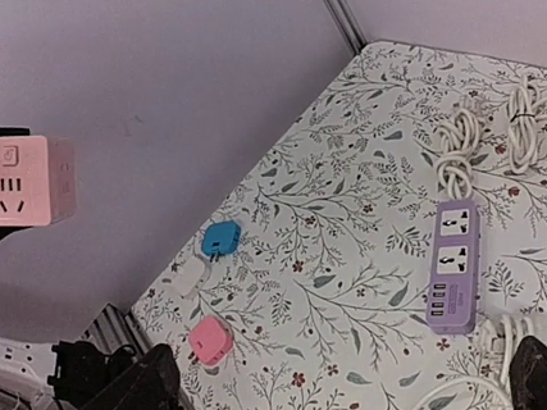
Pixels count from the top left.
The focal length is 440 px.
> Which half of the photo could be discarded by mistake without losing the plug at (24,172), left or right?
right
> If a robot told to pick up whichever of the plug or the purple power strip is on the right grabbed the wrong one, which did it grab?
the plug
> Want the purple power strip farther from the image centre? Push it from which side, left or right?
left
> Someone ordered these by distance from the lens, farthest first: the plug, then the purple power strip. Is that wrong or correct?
wrong
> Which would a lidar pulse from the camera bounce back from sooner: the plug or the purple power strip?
the plug
